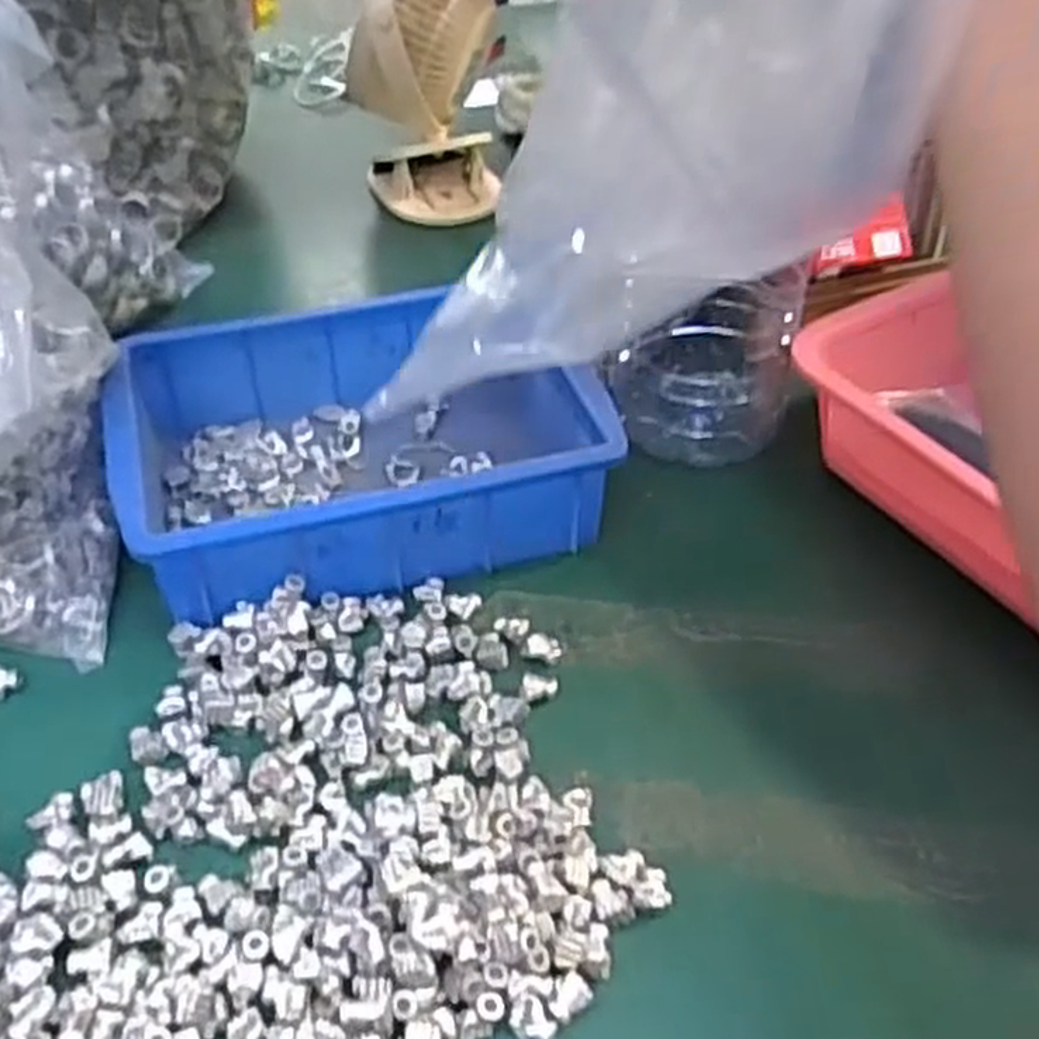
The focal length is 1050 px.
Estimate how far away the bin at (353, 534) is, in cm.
56.8
